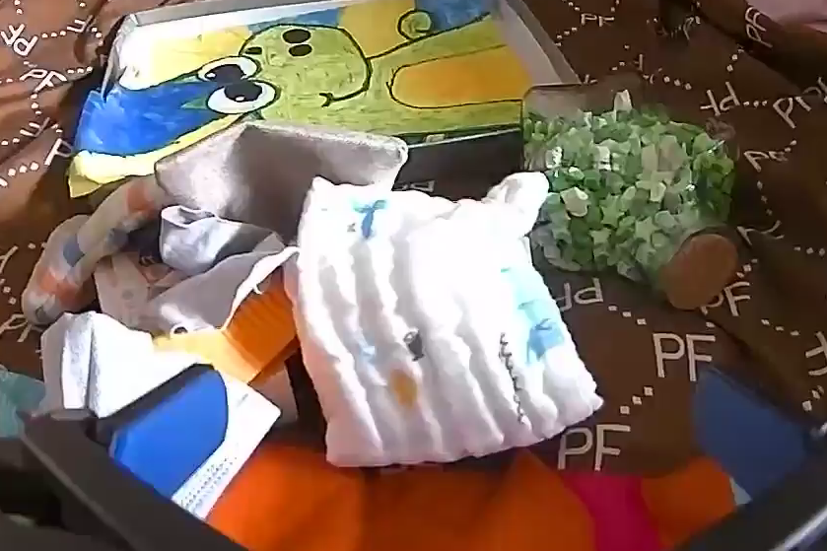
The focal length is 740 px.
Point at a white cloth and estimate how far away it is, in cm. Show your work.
Pixel: (434, 339)
Edge pixels: (409, 191), (469, 456)
Size in pixels = √((469 - 409)² + (456 - 191)²) = 272 px
Actual size ≈ 11.7 cm
Depth = focal length × actual size / size in pixels = 740 × 11.7 / 272 = 31.8 cm
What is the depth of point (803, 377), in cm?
32.4
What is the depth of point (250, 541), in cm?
28.1
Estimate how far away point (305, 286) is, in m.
0.302
